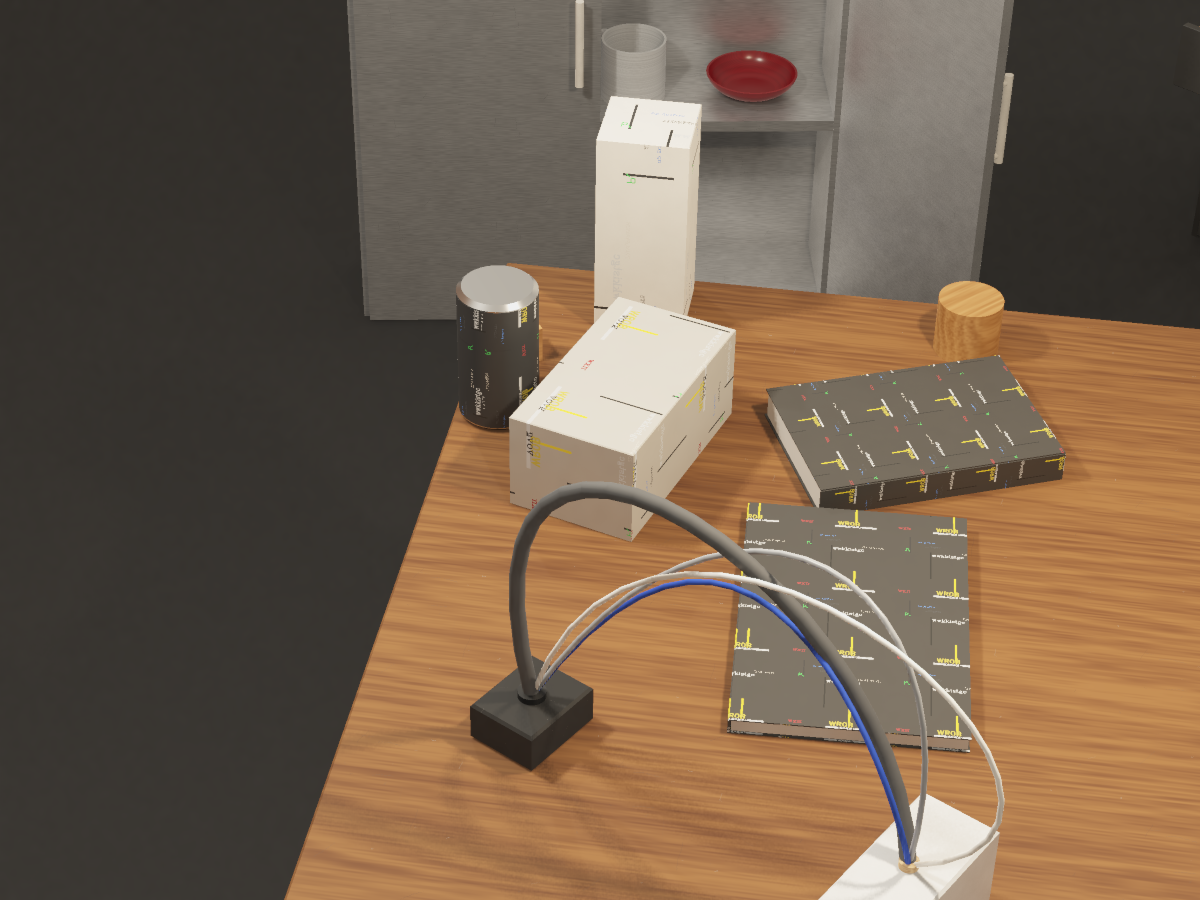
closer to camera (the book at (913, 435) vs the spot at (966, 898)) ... the spot at (966, 898)
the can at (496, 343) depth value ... 1.93 m
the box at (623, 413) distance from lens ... 1.87 m
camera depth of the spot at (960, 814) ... 1.56 m
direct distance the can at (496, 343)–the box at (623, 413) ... 0.13 m
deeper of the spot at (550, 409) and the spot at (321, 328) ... the spot at (321, 328)
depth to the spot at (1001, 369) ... 2.02 m
